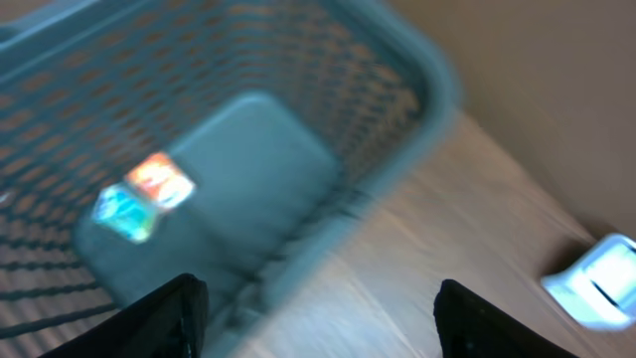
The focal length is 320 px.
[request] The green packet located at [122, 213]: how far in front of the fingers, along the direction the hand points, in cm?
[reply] about 28.2 centimetres
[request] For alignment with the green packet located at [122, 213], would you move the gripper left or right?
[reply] left
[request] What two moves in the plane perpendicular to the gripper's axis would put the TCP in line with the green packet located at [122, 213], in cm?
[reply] left: 25.5 centimetres, then down: 14.9 centimetres
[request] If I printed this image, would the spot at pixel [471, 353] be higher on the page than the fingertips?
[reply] no
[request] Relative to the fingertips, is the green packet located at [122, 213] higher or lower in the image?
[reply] higher
